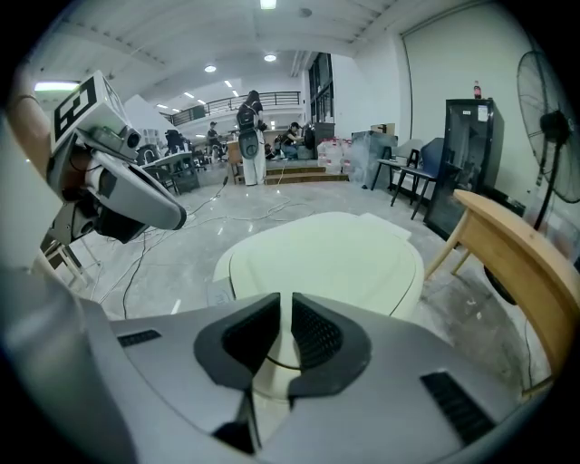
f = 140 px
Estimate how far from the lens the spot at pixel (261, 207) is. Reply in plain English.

From the viewpoint of this photo, the spot at pixel (261, 207) is 53.3 in away.

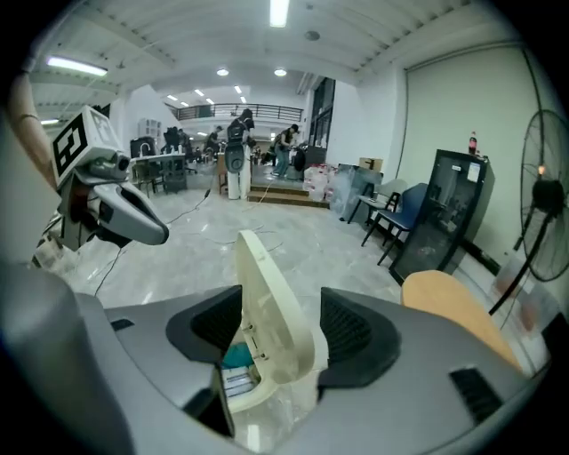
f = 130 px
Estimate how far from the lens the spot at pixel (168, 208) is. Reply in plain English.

From the viewpoint of this photo, the spot at pixel (168, 208) is 63.7 in away.

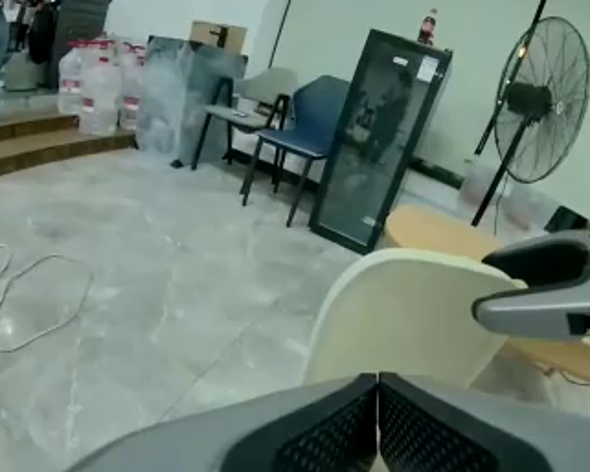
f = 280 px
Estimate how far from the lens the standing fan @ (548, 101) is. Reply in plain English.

From the viewpoint of this photo, the standing fan @ (548, 101) is 33.1 in away.

